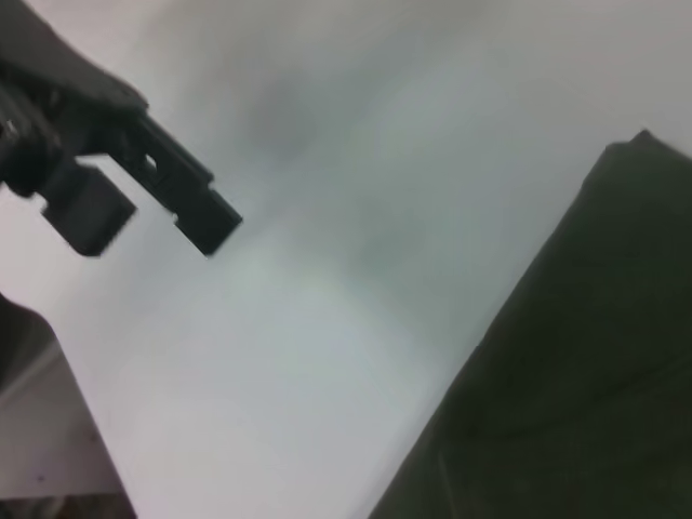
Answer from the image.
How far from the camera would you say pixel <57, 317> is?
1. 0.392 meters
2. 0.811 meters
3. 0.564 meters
1

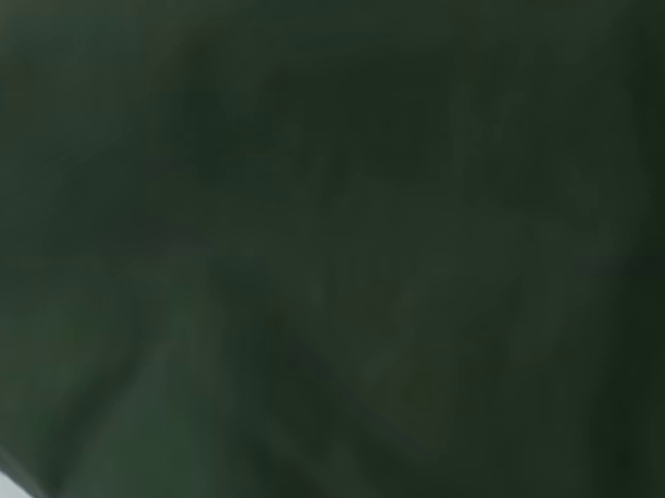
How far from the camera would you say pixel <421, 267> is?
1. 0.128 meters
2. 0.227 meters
2

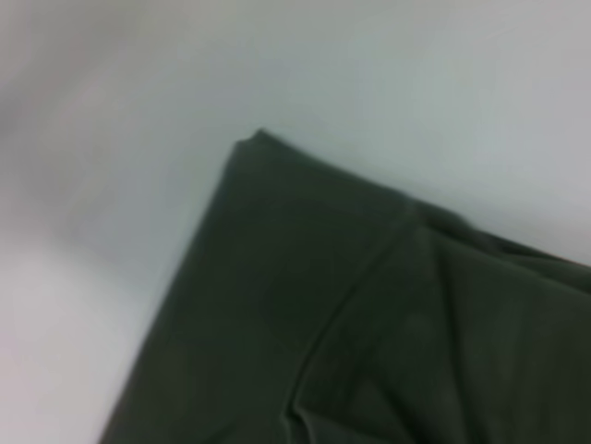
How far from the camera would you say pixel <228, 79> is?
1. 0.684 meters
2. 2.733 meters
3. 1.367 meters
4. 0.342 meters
4

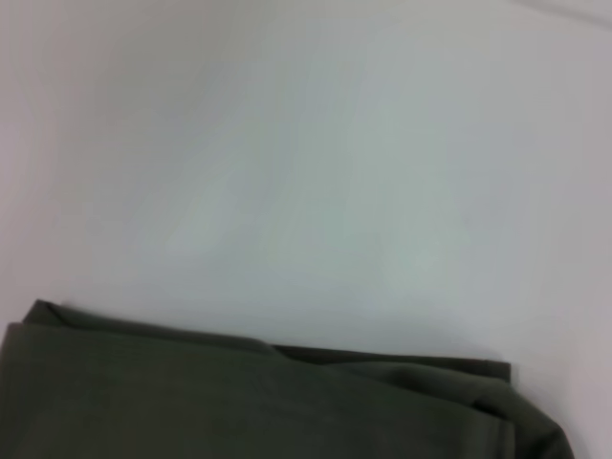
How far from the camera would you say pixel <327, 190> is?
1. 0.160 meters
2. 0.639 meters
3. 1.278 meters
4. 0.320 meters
4

